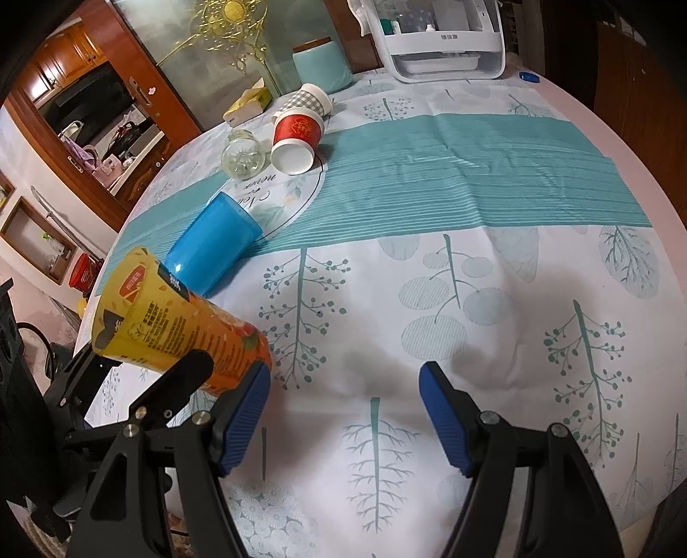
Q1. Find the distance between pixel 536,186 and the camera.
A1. It's 19.3cm away.

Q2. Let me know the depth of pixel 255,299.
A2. 22.9cm or so.

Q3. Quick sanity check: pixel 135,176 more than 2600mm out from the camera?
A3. Nope.

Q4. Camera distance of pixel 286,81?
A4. Roughly 54.5cm from the viewpoint.

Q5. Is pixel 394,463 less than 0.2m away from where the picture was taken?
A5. Yep.

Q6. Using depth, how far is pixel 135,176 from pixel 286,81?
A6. The distance is about 120.9cm.

